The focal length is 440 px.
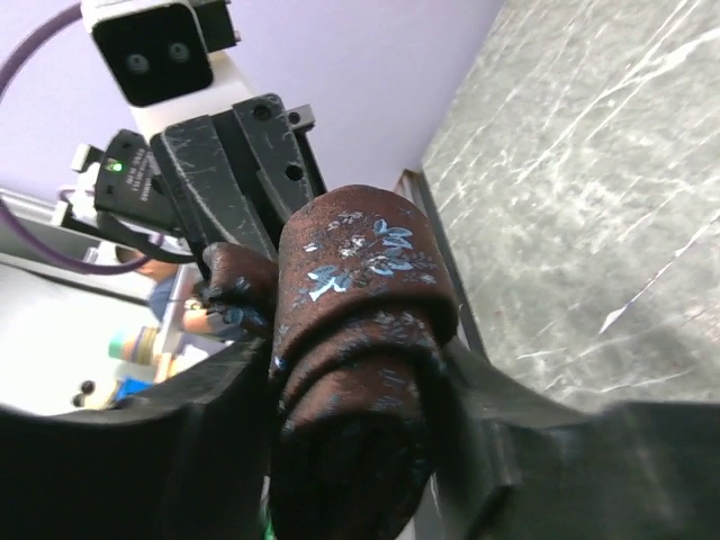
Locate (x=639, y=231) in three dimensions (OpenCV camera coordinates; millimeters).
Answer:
(174, -23, 280)

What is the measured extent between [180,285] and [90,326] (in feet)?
7.971

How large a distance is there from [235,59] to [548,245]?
0.565 meters

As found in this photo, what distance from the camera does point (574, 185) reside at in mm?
355

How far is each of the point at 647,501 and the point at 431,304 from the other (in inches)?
2.48

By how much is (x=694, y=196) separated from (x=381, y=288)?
0.250 m

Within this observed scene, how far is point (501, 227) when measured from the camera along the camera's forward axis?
0.440 meters

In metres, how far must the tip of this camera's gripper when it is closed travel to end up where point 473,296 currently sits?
0.322

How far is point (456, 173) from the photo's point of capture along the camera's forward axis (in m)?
0.590

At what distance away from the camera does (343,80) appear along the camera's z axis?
0.697 meters

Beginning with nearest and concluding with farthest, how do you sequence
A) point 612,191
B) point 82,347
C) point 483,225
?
point 612,191 → point 483,225 → point 82,347

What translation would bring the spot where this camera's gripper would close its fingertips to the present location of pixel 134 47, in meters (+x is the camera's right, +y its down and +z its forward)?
(-0.093, -0.110, 0.034)

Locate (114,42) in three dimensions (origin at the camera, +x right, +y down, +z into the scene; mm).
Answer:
(-103, -92, 178)

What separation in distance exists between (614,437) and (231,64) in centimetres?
22.7

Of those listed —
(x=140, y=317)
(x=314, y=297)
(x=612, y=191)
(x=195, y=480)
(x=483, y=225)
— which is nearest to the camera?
(x=195, y=480)

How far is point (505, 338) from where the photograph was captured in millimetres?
378

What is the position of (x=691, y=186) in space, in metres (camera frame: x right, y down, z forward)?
(0.189, -0.048, 0.255)

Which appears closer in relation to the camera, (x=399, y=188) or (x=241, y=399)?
(x=241, y=399)

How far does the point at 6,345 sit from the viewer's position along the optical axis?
2.748 m

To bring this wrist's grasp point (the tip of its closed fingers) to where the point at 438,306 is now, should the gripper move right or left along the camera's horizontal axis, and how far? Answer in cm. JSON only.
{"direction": "right", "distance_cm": 2.0}

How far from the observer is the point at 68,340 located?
285.8 centimetres

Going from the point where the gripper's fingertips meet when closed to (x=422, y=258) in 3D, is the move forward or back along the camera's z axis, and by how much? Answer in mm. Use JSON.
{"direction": "back", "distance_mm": 50}

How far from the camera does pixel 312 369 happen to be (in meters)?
0.086

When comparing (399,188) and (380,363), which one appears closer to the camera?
(380,363)

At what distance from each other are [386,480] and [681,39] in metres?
0.353

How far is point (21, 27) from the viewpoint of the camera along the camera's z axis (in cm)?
58.3
